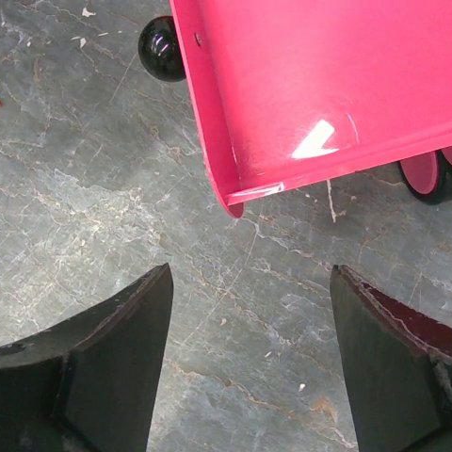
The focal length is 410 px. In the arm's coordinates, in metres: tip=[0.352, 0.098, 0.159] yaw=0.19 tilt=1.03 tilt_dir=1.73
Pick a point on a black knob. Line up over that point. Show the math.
Black knob: pixel (158, 41)
Going straight down, the gripper lands at: (245, 279)
Error right in the image: about -0.043 m
Error up in the image: about 0.110 m
Image right, in the arm's axes = (cos(yaw), sin(yaw)) = (cos(0.19), sin(0.19)) = (0.982, 0.189)
Image up, in the arm's axes = (-sin(yaw), cos(yaw)) = (-0.189, 0.982)
Move = error right * image right + error up * image up = -0.043 * (0.982, 0.189) + 0.110 * (-0.189, 0.982) = (-0.063, 0.100) m
Goal = tip + move = (0.352, 0.098) + (-0.063, 0.100) = (0.289, 0.198) m
Length of the move = sqrt((-0.063)^2 + 0.100^2) = 0.118 m
Lined up already (within 0.02 m)? 0.118 >= 0.02, so no
